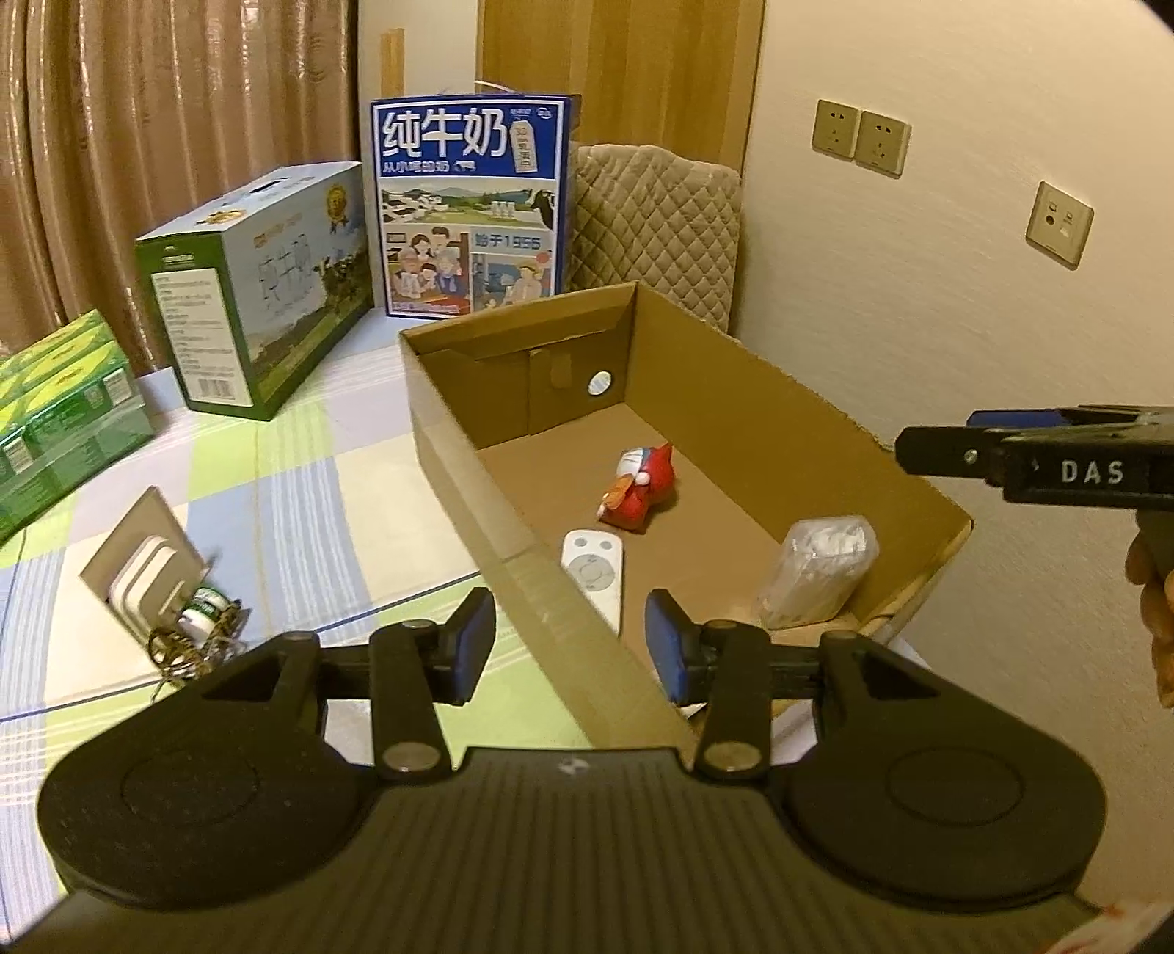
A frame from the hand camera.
* **width of the red figurine in scene:** 4 centimetres
* **the red figurine camera range:** 39 centimetres
* **depth reading for the white remote:** 37 centimetres
* **the red figurine actual length:** 7 centimetres
